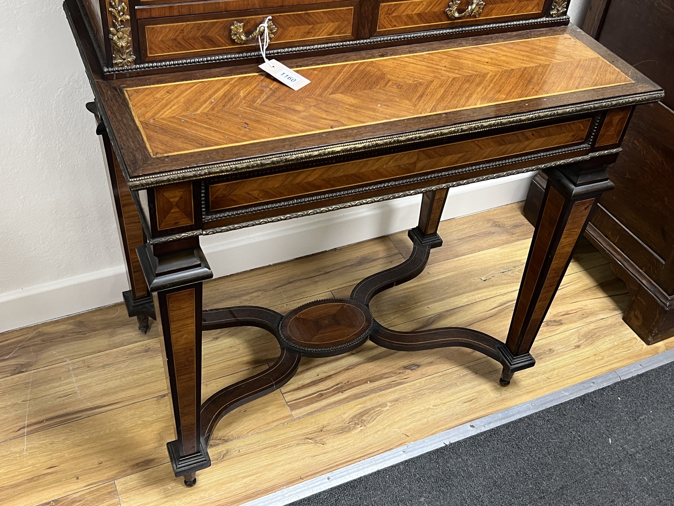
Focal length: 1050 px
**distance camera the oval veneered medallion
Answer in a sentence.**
The oval veneered medallion lies at roughly 2.05m from the camera.

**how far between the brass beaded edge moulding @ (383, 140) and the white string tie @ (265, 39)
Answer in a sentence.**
The straight-line distance between the brass beaded edge moulding @ (383, 140) and the white string tie @ (265, 39) is 0.26m.

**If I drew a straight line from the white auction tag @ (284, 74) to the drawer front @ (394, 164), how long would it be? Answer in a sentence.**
The distance from the white auction tag @ (284, 74) to the drawer front @ (394, 164) is 0.22m.

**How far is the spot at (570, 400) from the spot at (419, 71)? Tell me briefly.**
Straight-line distance, the spot at (570, 400) to the spot at (419, 71): 0.82m.

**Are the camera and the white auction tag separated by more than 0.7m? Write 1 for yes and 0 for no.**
1

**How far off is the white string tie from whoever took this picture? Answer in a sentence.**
Looking through the camera, the white string tie is about 1.62m away.

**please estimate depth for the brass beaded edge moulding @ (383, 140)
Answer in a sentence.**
The brass beaded edge moulding @ (383, 140) lies at roughly 1.52m from the camera.

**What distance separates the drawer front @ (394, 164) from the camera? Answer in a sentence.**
The drawer front @ (394, 164) lies at roughly 1.59m from the camera.

